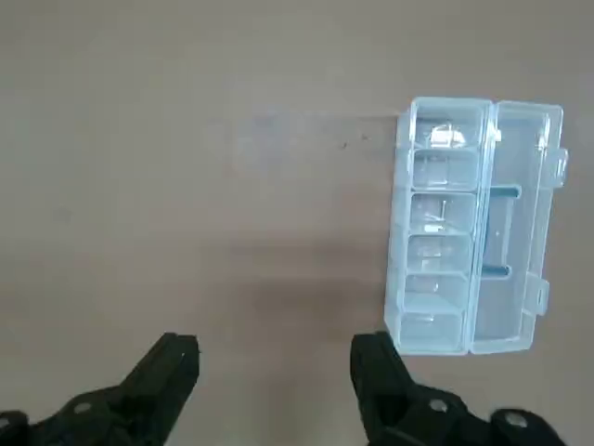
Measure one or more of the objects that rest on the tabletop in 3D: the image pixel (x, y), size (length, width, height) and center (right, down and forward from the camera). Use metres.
- clear plastic compartment box: [475, 180], [0.367, 0.231, 0.095], [0.257, 0.014, 0.538] m

